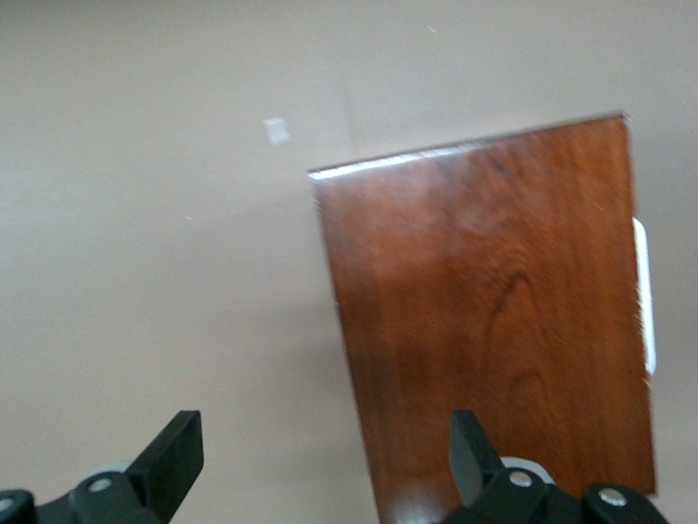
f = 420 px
<question>For this image, is the spot at x=457, y=338 less than 170 mm away from the camera?</question>
<answer>No</answer>
<question>does the camera sit more than 400 mm from the spot at x=196, y=401</question>
<answer>Yes</answer>
<question>Please give distance of the spot at x=214, y=138 from the spot at x=457, y=338. (in mm)</question>
<answer>400 mm</answer>
